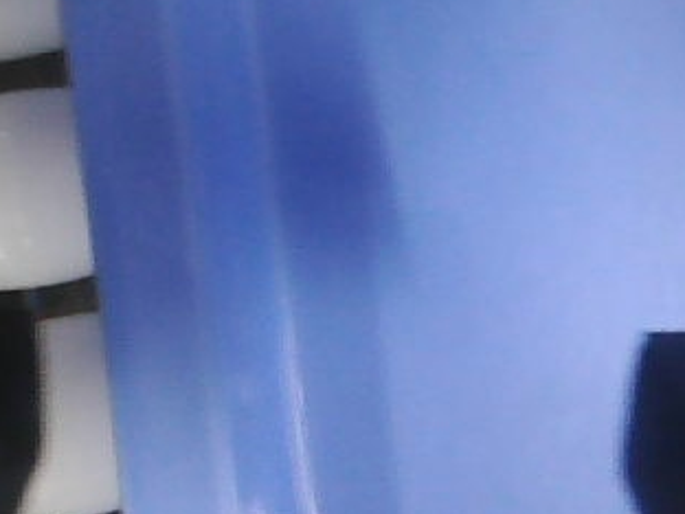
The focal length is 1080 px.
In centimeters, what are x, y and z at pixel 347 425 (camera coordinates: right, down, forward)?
(0.1, 2.9, 19.2)

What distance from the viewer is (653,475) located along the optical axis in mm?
111

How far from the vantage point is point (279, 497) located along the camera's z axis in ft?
0.616

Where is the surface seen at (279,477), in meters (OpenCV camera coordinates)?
(-0.011, 0.037, 0.189)

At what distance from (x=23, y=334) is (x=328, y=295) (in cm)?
8.0

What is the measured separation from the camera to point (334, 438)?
19.2 cm

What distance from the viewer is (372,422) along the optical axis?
0.627 ft

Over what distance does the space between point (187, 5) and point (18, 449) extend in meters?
0.071

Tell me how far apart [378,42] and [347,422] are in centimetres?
6.6

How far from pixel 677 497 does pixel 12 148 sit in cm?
12.1

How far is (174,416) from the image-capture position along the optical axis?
145 mm

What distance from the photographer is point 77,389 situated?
0.603ft

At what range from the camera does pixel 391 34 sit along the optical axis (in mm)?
180

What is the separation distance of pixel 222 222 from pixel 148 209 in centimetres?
2.3

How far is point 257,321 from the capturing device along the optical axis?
184 millimetres

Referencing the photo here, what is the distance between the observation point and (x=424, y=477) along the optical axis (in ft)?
0.631

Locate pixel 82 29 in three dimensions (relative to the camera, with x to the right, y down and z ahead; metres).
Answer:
(-0.034, -0.030, 0.141)

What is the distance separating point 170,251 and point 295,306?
4.7 cm
